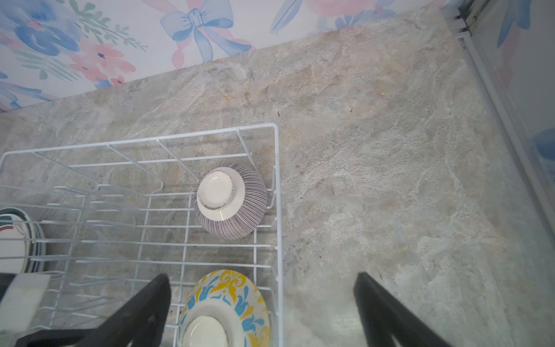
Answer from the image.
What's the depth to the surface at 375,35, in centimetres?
36.5

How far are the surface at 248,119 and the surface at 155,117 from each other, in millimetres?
212

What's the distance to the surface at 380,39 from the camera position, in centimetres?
36.0

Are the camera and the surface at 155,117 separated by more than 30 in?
no

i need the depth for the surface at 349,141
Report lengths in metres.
0.318

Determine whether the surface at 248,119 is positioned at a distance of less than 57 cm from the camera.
yes

